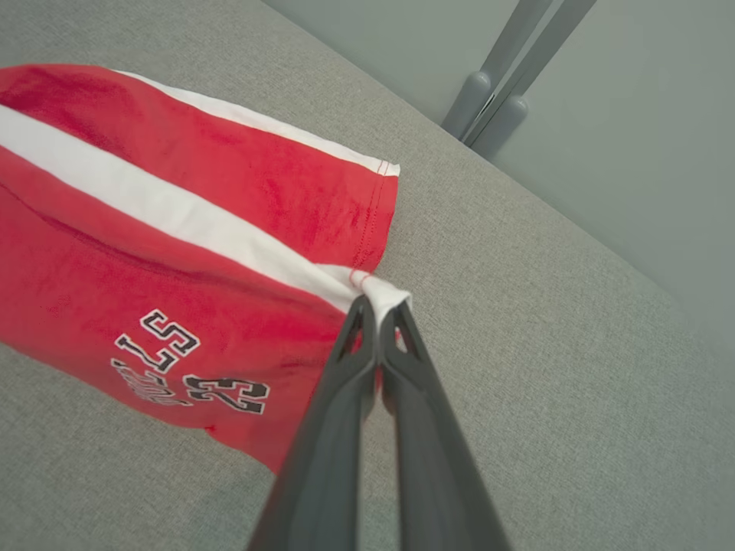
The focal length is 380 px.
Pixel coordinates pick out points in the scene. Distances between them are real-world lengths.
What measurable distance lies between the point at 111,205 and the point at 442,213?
24.3 cm

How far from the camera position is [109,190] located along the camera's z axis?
14.1cm

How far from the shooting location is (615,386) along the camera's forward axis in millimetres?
306

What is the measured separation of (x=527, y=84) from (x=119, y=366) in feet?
2.05

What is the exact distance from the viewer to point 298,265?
0.13 meters

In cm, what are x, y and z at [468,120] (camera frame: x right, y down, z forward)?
(17.6, -27.0, 65.7)

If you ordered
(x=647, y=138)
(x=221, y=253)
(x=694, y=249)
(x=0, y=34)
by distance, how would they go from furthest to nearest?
(x=694, y=249)
(x=647, y=138)
(x=0, y=34)
(x=221, y=253)

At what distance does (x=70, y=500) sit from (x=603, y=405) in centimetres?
36.7

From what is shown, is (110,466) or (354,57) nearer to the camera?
(110,466)

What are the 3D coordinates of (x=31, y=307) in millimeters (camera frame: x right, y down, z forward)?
(-140, 13, 152)

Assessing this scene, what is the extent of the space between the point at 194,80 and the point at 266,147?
98 mm

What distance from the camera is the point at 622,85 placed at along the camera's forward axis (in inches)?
19.11

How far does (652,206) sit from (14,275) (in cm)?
74.2

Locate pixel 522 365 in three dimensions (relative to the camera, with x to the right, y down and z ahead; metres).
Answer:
(0.119, 0.069, 0.289)

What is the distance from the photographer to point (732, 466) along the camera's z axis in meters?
0.32

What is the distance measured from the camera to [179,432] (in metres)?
0.22

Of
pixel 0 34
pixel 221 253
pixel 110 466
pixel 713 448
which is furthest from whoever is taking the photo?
pixel 713 448

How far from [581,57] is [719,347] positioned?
38.7 centimetres

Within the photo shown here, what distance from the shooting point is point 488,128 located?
0.65 meters

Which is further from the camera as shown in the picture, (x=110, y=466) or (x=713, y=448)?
(x=713, y=448)

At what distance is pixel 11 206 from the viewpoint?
155mm

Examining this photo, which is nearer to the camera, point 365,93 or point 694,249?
point 365,93

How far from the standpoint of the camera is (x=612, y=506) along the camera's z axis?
0.27 m
